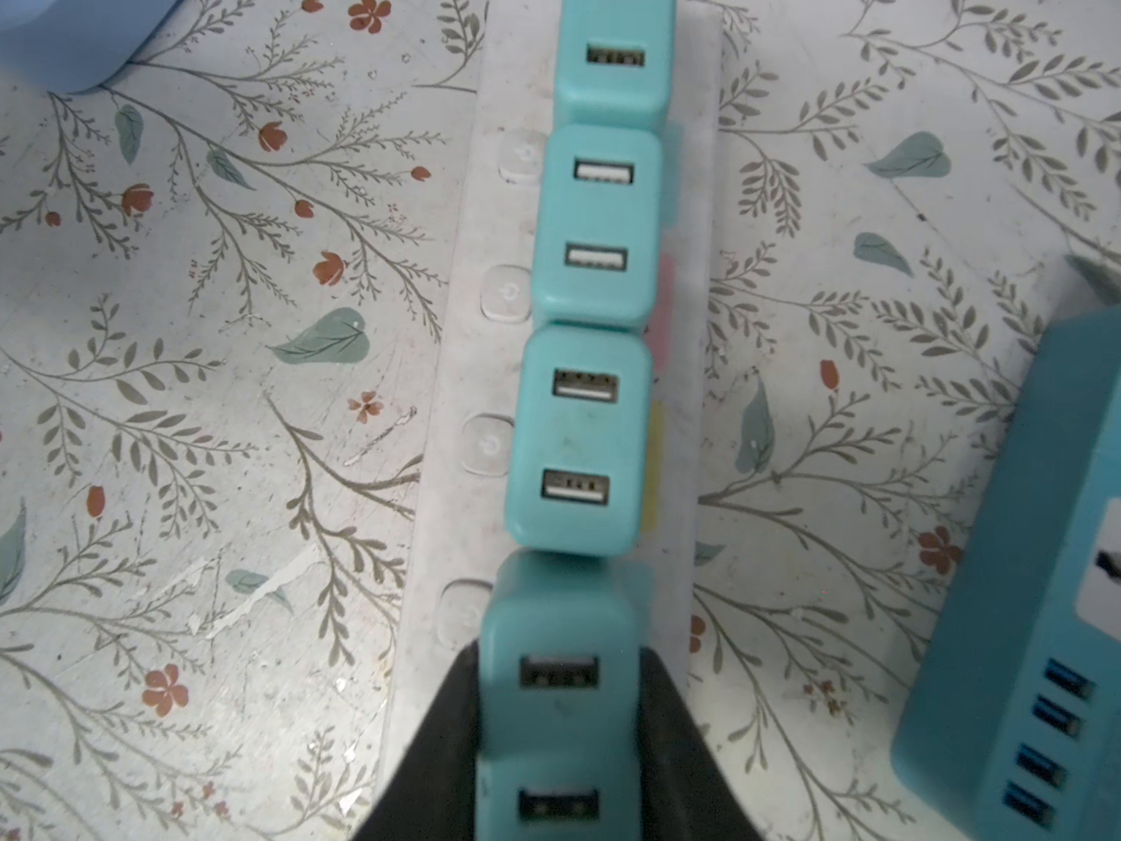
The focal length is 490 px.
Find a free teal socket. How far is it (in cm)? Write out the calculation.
Position in the image: (603, 169)
Opposite edges: (591, 324), (607, 127)
Apparent size = √((607 − 591)² + (324 − 127)²) = 198 px
True size ≈ 4.0 cm
Distance from the camera = focal length × true size ÷ apparent size = 490 × 4.0 ÷ 198 = 9.9 cm
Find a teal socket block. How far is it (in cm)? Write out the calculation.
Position in the image: (583, 389)
Opposite edges: (514, 433), (645, 448)
Apparent size = √((645 − 514)² + (448 − 433)²) = 132 px
True size ≈ 2.5 cm
Distance from the camera = focal length × true size ÷ apparent size = 490 × 2.5 ÷ 132 = 9.3 cm
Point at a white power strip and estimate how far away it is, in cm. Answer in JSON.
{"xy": [462, 544], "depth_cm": 13.4}
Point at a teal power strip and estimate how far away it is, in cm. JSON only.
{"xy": [1072, 675], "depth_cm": 13.0}
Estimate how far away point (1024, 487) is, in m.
0.153
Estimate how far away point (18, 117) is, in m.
0.188
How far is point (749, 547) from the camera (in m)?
0.163
